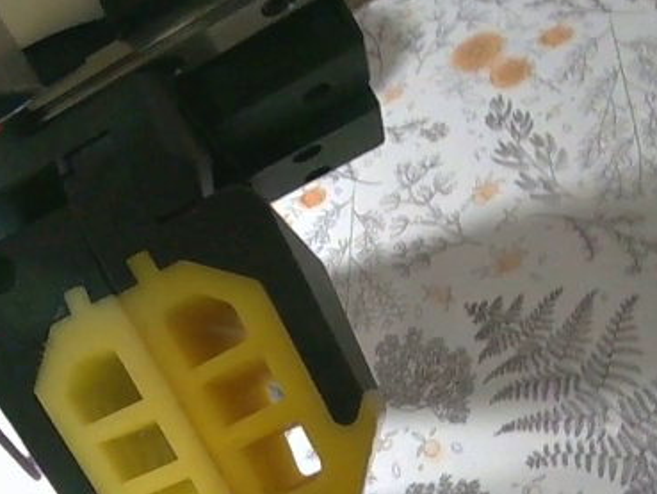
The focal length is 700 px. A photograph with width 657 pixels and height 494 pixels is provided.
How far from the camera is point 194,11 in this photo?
0.105 meters

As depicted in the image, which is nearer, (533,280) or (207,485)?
(207,485)

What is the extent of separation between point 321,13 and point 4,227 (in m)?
0.063

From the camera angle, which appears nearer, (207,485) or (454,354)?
(207,485)

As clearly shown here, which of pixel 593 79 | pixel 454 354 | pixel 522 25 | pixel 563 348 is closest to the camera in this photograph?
pixel 563 348

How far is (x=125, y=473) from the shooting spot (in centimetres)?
10.4

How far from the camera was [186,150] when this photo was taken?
0.099m

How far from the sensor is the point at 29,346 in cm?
10.1

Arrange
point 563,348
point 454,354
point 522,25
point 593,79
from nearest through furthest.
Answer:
point 563,348, point 454,354, point 593,79, point 522,25

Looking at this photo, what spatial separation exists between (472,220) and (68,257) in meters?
0.381

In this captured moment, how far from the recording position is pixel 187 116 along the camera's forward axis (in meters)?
0.106

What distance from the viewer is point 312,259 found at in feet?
0.353

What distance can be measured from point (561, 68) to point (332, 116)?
40.4 cm

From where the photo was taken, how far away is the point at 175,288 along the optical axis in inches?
3.87

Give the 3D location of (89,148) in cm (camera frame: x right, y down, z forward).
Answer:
(-3.5, -1.4, 9.8)

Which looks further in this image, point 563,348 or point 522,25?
point 522,25

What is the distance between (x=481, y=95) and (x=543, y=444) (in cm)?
26.3

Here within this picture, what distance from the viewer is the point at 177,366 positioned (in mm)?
100

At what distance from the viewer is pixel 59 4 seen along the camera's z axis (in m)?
0.102

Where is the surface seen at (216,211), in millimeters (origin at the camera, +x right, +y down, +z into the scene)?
(-16, -5, 98)

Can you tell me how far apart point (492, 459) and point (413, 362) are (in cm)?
7.5

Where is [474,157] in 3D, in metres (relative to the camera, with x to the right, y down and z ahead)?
(0.096, -0.059, 0.488)

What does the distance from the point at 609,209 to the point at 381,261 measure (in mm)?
138
